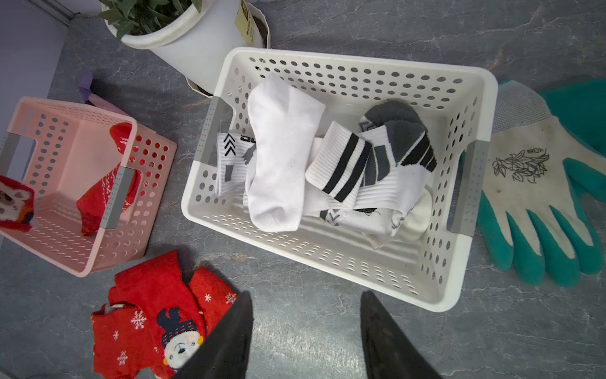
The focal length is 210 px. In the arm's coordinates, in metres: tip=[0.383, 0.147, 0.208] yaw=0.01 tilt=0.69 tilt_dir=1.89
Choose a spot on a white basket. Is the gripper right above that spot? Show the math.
White basket: pixel (417, 271)
Where the gripper would land: (334, 264)
Gap right in the image ≈ 0.088 m
Gap up in the image ≈ -0.011 m
Image right, in the arm's axes = (cos(yaw), sin(yaw)) = (cos(0.01), sin(0.01)) = (1.000, 0.010)
Image up, in the arm's axes = (-sin(yaw), cos(yaw)) = (-0.010, 1.000)
Move = gap right × image right + gap up × image up = 0.088 × (1.000, 0.010) + (-0.011) × (-0.010, 1.000) = (0.088, -0.010) m
New position = tip + move = (0.383, 0.147) + (0.088, -0.010) = (0.471, 0.137) m
Length of the move = √(0.088² + (-0.010)²) = 0.089 m
Lined up (within 0.02 m)? 0.089 ≥ 0.02, so no
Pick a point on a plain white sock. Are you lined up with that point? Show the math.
Plain white sock: pixel (285, 112)
Where the gripper would land: (334, 264)
Gap right in the image ≈ -0.055 m
Gap up in the image ≈ 0.157 m
Image right, in the arm's axes = (cos(yaw), sin(yaw)) = (cos(0.01), sin(0.01)) = (1.000, 0.010)
Image up, in the arm's axes = (-sin(yaw), cos(yaw)) = (-0.010, 1.000)
Move = gap right × image right + gap up × image up = -0.055 × (1.000, 0.010) + 0.157 × (-0.010, 1.000) = (-0.057, 0.156) m
New position = tip + move = (0.383, 0.147) + (-0.057, 0.156) = (0.326, 0.303) m
Length of the move = √((-0.057)² + 0.156²) = 0.166 m
Lined up (within 0.02 m)? 0.166 ≥ 0.02, so no
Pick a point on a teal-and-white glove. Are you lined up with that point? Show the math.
Teal-and-white glove: pixel (539, 234)
Where the gripper would land: (334, 264)
Gap right in the image ≈ 0.202 m
Gap up in the image ≈ 0.029 m
Image right, in the arm's axes = (cos(yaw), sin(yaw)) = (cos(0.01), sin(0.01)) = (1.000, 0.010)
Image up, in the arm's axes = (-sin(yaw), cos(yaw)) = (-0.010, 1.000)
Move = gap right × image right + gap up × image up = 0.202 × (1.000, 0.010) + 0.029 × (-0.010, 1.000) = (0.202, 0.031) m
New position = tip + move = (0.383, 0.147) + (0.202, 0.031) = (0.585, 0.178) m
Length of the move = √(0.202² + 0.031²) = 0.204 m
Lined up (within 0.02 m)? 0.204 ≥ 0.02, so no
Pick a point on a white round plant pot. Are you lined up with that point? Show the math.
White round plant pot: pixel (194, 42)
Where the gripper would land: (334, 264)
Gap right in the image ≈ -0.152 m
Gap up in the image ≈ 0.226 m
Image right, in the arm's axes = (cos(yaw), sin(yaw)) = (cos(0.01), sin(0.01)) = (1.000, 0.010)
Image up, in the arm's axes = (-sin(yaw), cos(yaw)) = (-0.010, 1.000)
Move = gap right × image right + gap up × image up = -0.152 × (1.000, 0.010) + 0.226 × (-0.010, 1.000) = (-0.154, 0.224) m
New position = tip + move = (0.383, 0.147) + (-0.154, 0.224) = (0.229, 0.371) m
Length of the move = √((-0.154)² + 0.224²) = 0.272 m
Lined up (within 0.02 m)? 0.272 ≥ 0.02, so no
